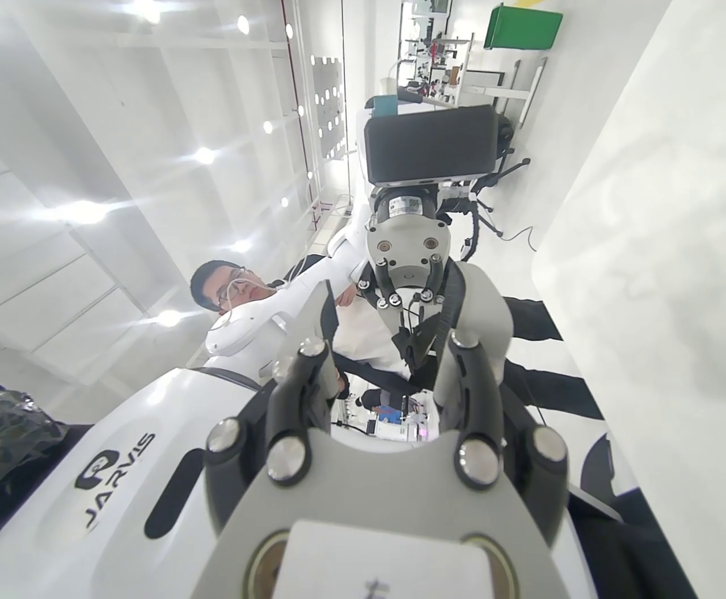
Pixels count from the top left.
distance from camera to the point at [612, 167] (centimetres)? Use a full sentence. From the viewpoint of this photo, the point at [612, 167] is 35.8 cm away.
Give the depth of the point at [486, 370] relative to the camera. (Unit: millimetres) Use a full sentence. In this image, the depth of the point at [486, 370] is roughly 80 mm.
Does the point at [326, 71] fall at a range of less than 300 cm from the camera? no
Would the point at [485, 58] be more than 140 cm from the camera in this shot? yes
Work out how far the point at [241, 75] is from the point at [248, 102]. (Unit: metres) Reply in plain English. Straight-line distance, the point at [241, 75] to the point at [248, 102]: 0.411 m.
